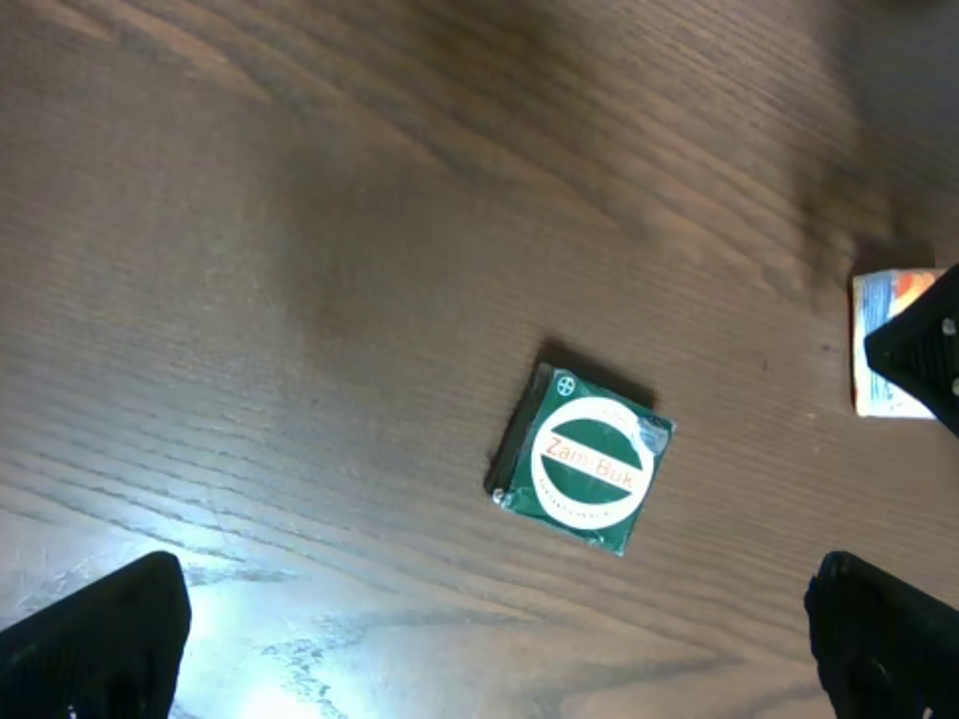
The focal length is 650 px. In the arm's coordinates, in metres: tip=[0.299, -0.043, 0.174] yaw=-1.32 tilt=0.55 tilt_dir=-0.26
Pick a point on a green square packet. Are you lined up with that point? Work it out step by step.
Green square packet: pixel (588, 440)
Spot straight below the gripper: (361, 449)
Offset right in the image ≈ 0.091 m
Offset up in the image ≈ 0.005 m
Image right, in the arm's axes = (cos(yaw), sin(yaw)) = (cos(-1.32), sin(-1.32)) = (0.248, -0.969)
Image up, in the arm's axes = (-sin(yaw), cos(yaw)) = (0.969, 0.248)
Move = offset right × image right + offset up × image up = 0.091 × (0.248, -0.969) + 0.005 × (0.969, 0.248) = (0.027, -0.087) m
Target = tip + move = (0.299, -0.043) + (0.027, -0.087) = (0.326, -0.130) m
Distance to move = √(0.027² + (-0.087)²) = 0.091 m
Lined up (within 0.02 m)? 0.091 ≥ 0.02, so no
